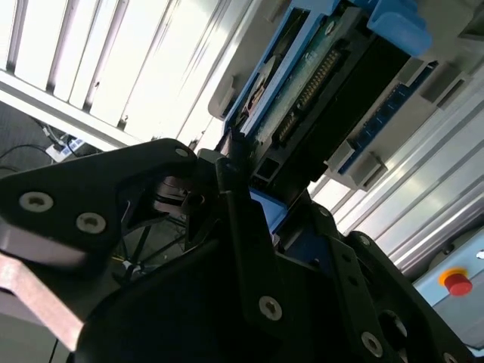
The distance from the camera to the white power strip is one hundred twenty-eight centimetres.
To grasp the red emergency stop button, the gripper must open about three centimetres.
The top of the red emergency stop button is six centimetres above the work surface.
